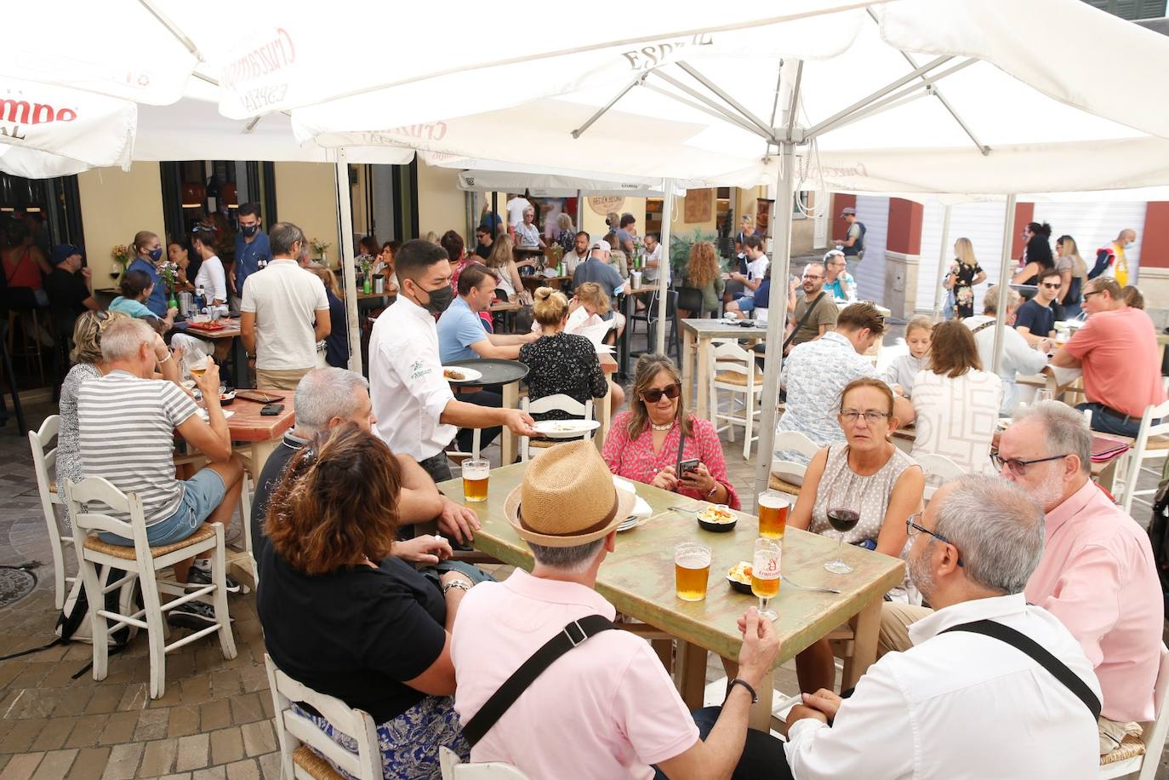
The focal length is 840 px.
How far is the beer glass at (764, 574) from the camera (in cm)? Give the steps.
Edges: (769, 538), (769, 620)
Physical span ≈ 25.5 cm
Span in pixels = 620 − 538 = 82 px
Distance = focal length × physical span / span in pixels = 840 × 25.5 / 82 = 261.2 cm
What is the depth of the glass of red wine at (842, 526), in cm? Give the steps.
Edges: (844, 507), (834, 573)
Physical span ≈ 23.4 cm
Span in pixels = √((844 − 834)² + (573 − 507)²) = 67 px
Distance = focal length × physical span / span in pixels = 840 × 23.4 / 67 = 293.4 cm
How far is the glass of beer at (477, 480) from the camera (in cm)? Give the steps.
Edges: (475, 459), (476, 502)
Physical span ≈ 18.7 cm
Span in pixels = √((476 − 475)² + (502 − 459)²) = 43 px
Distance = focal length × physical span / span in pixels = 840 × 18.7 / 43 = 365.3 cm
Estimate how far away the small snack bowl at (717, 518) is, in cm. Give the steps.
Edges: (696, 519), (738, 519)
Physical span ≈ 16.4 cm
Span in pixels = 738 − 696 = 42 px
Distance = focal length × physical span / span in pixels = 840 × 16.4 / 42 = 328.0 cm
